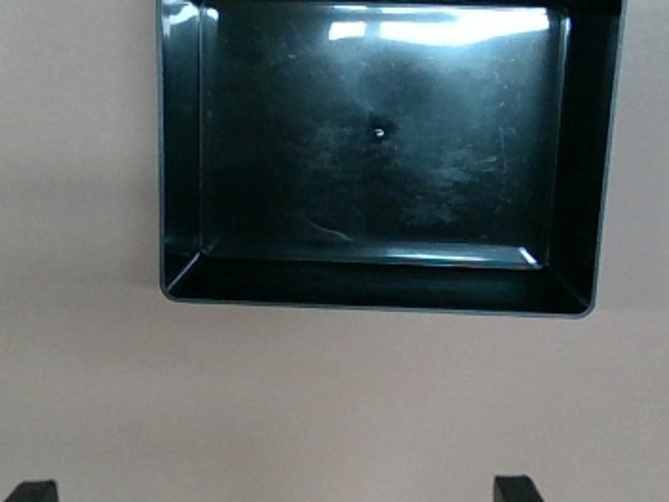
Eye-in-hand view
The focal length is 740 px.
Camera-to-spot at (48, 350) range? Answer in inches. Answer in a sentence.
Answer: Its depth is about 26.6 in.
Camera-to-spot at (8, 331) range? Answer in inches. Answer in a sentence.
Answer: Its depth is about 26.5 in.
Camera-to-spot at (206, 310) range? Answer in inches. Answer in a sentence.
Answer: Its depth is about 26.0 in.
Camera-to-spot at (630, 426) range? Answer in inches. Answer in a sentence.
Answer: Its depth is about 26.3 in.
Camera-to-spot at (206, 4) range? Answer in inches. Answer in a sentence.
Answer: Its depth is about 23.3 in.
